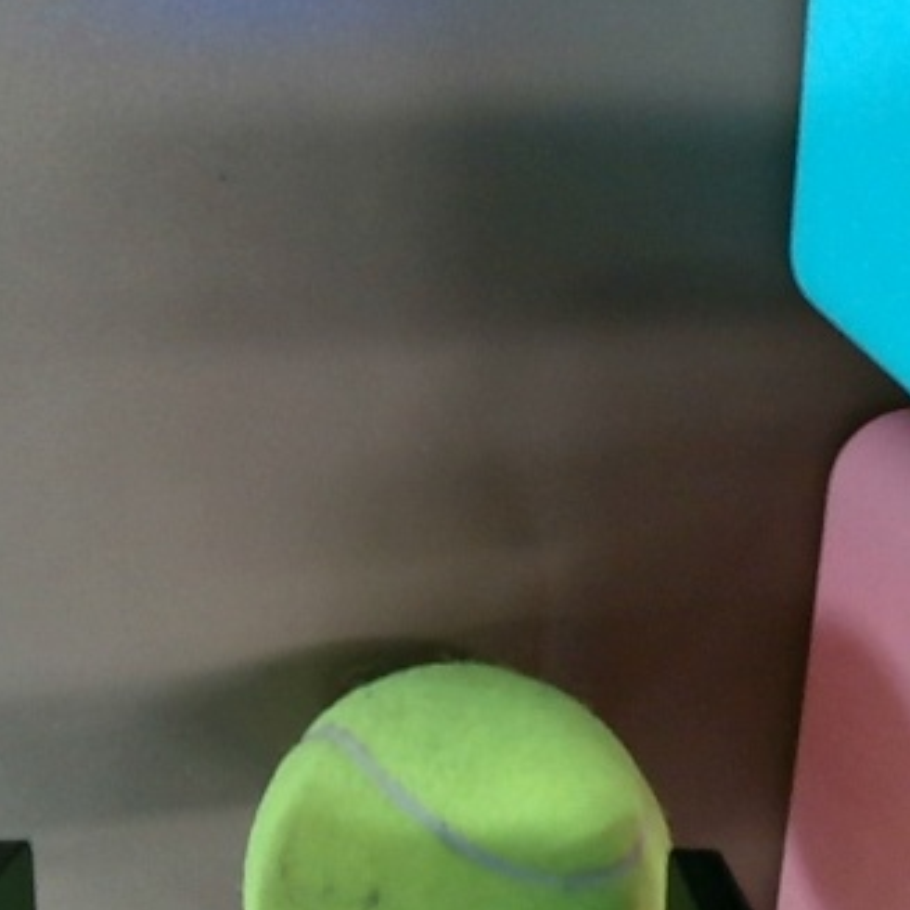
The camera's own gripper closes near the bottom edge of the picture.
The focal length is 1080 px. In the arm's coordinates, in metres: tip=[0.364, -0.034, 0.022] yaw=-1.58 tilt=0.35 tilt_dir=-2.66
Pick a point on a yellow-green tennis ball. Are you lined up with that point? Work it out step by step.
Yellow-green tennis ball: at (457, 858)
Going straight down, the gripper lands at: (359, 872)
Offset right in the image ≈ 0.012 m
Offset up in the image ≈ 0.015 m
Image right, in the arm's axes = (cos(yaw), sin(yaw)) = (cos(-1.58), sin(-1.58)) = (-0.009, -1.000)
Image up, in the arm's axes = (-sin(yaw), cos(yaw)) = (1.000, -0.009)
Move = offset right * image right + offset up * image up = 0.012 * (-0.009, -1.000) + 0.015 * (1.000, -0.009) = (0.015, -0.012) m
New position = tip + move = (0.364, -0.034) + (0.015, -0.012) = (0.379, -0.046) m
Distance to move = sqrt(0.015^2 + (-0.012)^2) = 0.019 m
Lined up (within 0.02 m)? 0.019 < 0.02, so yes
